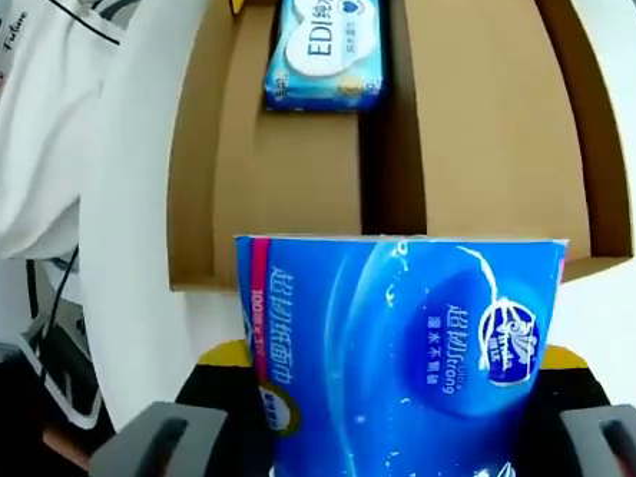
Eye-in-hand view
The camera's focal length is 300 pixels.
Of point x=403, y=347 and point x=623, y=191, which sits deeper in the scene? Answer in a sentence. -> Point x=623, y=191 is the more distant one.
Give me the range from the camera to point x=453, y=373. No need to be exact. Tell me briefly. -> Roughly 62 millimetres.
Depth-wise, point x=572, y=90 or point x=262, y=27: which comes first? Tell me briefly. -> Looks like point x=572, y=90.
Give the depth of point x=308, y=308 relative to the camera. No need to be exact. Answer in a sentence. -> It's about 68 millimetres away.
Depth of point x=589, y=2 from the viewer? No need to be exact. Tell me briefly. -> Looks like 282 millimetres.
